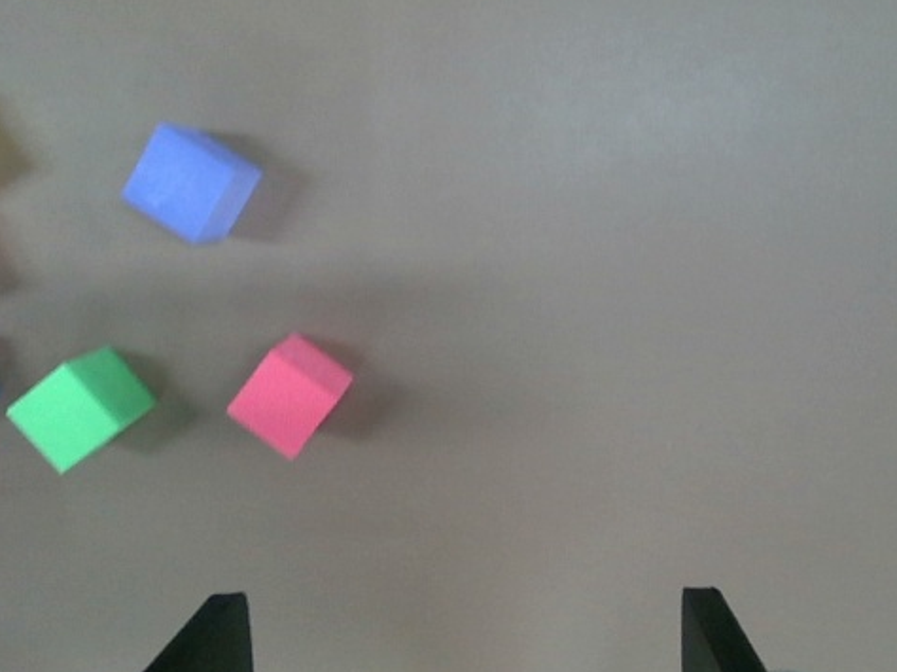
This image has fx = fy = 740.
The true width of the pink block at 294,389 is 60 mm.
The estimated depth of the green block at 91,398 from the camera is 533 mm.
